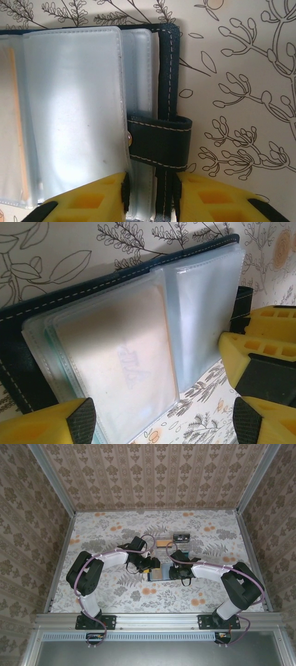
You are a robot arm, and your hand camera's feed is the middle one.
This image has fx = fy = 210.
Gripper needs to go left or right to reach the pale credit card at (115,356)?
It's left for the pale credit card at (115,356).

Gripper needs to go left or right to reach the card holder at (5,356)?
It's left for the card holder at (5,356).

